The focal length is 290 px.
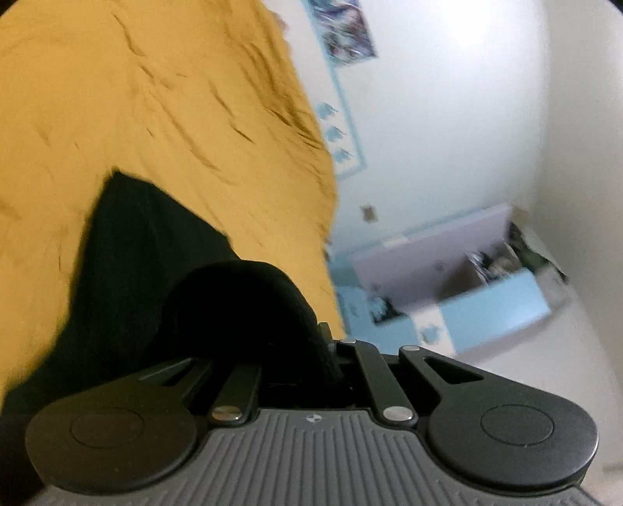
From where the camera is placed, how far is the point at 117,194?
0.20m

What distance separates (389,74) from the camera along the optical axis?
1.39 meters

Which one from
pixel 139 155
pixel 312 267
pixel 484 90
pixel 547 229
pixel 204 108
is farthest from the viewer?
pixel 547 229

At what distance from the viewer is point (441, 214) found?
216.3 centimetres

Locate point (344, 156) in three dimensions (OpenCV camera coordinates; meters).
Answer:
(0.185, -0.650, 1.743)

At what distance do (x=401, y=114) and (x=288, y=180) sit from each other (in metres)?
1.00

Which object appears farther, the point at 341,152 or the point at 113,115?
the point at 341,152

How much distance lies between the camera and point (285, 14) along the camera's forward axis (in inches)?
42.62

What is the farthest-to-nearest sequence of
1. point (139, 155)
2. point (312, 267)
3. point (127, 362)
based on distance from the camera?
point (312, 267) → point (139, 155) → point (127, 362)

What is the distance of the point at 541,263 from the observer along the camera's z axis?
169.8 cm

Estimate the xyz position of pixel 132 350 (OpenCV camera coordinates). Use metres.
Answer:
(-0.122, 0.061, 0.161)

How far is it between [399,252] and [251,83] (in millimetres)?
1403

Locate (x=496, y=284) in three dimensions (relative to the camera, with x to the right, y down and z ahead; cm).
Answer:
(125.4, 16.7, 172.2)

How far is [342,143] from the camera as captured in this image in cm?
168.0

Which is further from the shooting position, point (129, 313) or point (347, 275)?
point (347, 275)

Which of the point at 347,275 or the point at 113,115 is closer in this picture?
the point at 113,115

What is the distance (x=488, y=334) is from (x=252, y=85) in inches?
74.92

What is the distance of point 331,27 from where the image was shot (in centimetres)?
118.1

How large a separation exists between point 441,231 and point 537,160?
1.23 m

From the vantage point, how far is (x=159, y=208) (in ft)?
0.81

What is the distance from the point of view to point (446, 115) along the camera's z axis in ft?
5.15

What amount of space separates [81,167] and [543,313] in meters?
2.24

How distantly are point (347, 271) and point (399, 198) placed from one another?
66.8 cm
